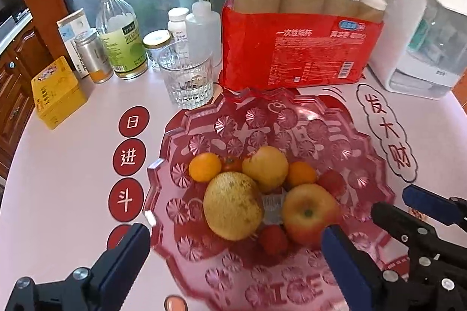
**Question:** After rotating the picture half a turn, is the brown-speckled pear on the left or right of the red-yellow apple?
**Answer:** right

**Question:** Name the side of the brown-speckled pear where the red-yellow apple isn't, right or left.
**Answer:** left

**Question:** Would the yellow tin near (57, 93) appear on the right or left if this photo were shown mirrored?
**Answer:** right

